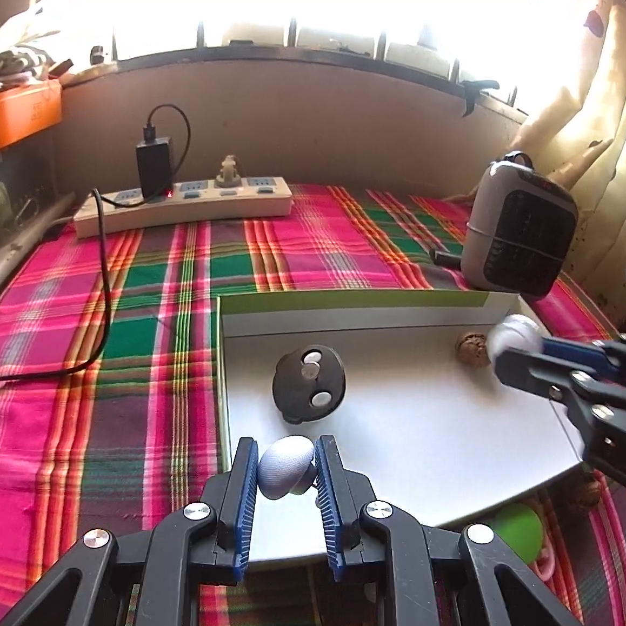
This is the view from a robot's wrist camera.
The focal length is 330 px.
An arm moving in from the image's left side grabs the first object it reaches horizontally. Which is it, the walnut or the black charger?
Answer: the black charger
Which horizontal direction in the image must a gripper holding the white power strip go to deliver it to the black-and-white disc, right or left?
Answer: right
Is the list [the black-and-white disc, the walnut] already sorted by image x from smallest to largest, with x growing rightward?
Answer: yes
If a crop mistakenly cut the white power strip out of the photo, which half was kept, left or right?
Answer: right
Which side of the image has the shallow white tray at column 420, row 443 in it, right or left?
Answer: right
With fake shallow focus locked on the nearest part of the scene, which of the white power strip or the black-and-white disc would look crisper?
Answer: the black-and-white disc
